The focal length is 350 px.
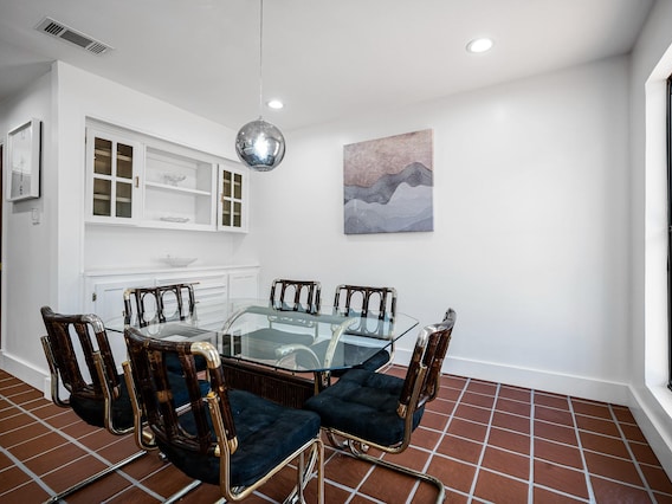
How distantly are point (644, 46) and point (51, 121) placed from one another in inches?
170

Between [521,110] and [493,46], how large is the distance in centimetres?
71

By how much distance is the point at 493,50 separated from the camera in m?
2.55

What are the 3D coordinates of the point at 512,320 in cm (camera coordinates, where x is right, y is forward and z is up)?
(153, 301, -59)

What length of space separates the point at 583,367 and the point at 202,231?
158 inches

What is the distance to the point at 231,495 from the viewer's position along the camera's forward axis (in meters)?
1.07

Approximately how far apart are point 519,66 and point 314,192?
2.31 m

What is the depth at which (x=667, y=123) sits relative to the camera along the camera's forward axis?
2.16m

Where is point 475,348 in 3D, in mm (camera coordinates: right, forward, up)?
(1273, 3188, -880)

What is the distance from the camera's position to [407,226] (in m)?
3.47

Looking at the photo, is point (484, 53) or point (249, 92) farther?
point (249, 92)

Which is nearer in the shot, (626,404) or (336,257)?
(626,404)

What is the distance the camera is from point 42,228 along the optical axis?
2.90 metres

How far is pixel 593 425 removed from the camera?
2304mm

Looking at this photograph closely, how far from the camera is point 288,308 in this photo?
9.69 ft

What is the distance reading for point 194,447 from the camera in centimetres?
110

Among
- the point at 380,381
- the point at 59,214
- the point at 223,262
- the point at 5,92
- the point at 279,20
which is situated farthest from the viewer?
the point at 223,262

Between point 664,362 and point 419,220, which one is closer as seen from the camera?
point 664,362

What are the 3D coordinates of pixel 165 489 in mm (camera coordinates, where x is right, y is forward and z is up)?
(-823, 1699, -1143)

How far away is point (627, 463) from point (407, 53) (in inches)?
115

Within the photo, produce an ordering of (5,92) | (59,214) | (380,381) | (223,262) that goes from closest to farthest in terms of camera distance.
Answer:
(380,381) < (59,214) < (5,92) < (223,262)

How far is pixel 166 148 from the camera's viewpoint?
3.70 metres

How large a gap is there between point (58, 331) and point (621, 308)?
350 cm
